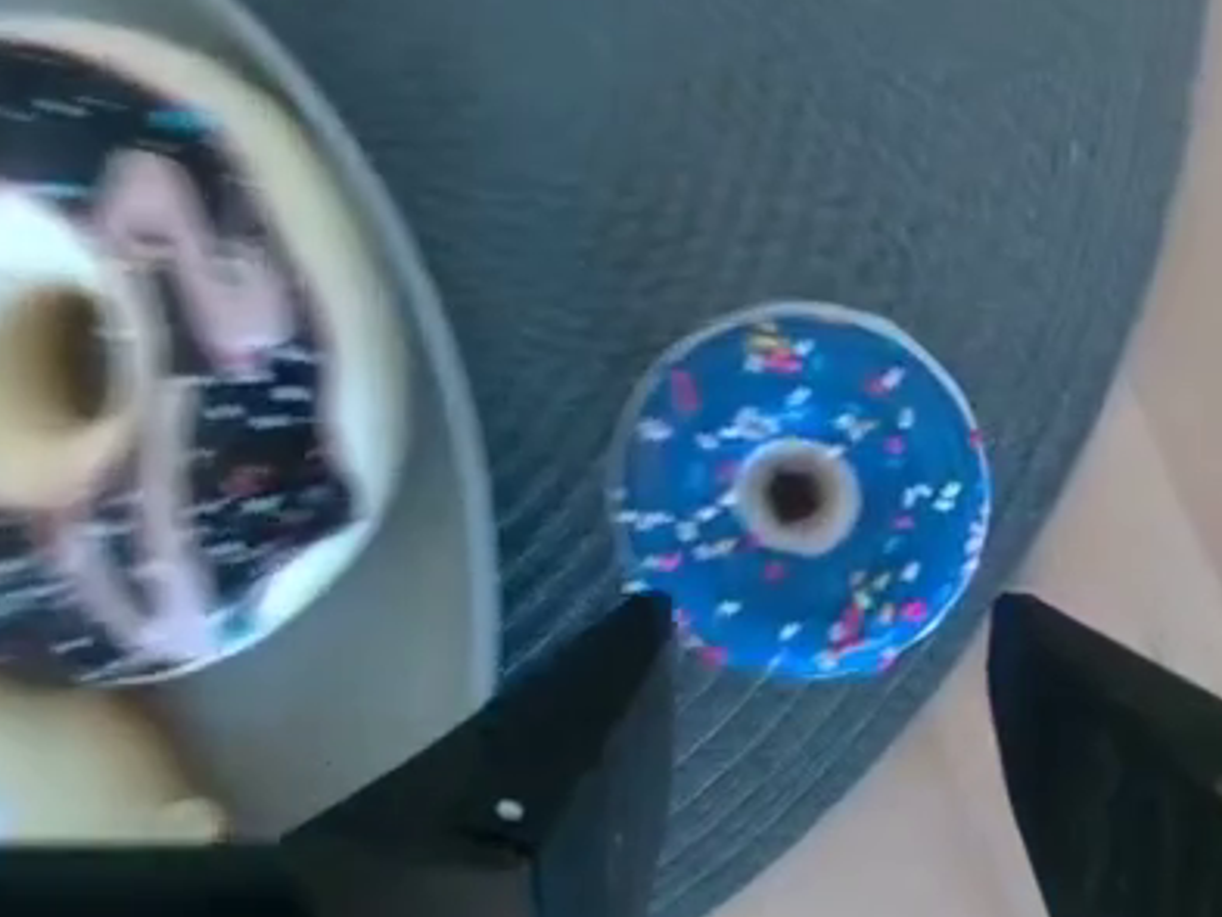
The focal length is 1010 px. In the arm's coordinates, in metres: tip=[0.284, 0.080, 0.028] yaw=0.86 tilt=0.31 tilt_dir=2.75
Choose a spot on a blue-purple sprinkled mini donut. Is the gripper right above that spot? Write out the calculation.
Blue-purple sprinkled mini donut: pixel (800, 495)
Where the gripper would land: (851, 623)
Gap right in the picture ≈ -0.007 m
Gap up in the picture ≈ 0.016 m
Picture right, in the arm's axes = (cos(yaw), sin(yaw)) = (cos(0.86), sin(0.86)) = (0.652, 0.758)
Picture up, in the arm's axes = (-sin(yaw), cos(yaw)) = (-0.758, 0.652)
Move = gap right · picture right + gap up · picture up = -0.007 · (0.652, 0.758) + 0.016 · (-0.758, 0.652) = (-0.017, 0.005) m
Goal = tip + move = (0.284, 0.080) + (-0.017, 0.005) = (0.267, 0.085) m
Distance to move = √((-0.017)² + 0.005²) = 0.018 m
Lined up (within 0.02 m)? 0.018 < 0.02, so yes
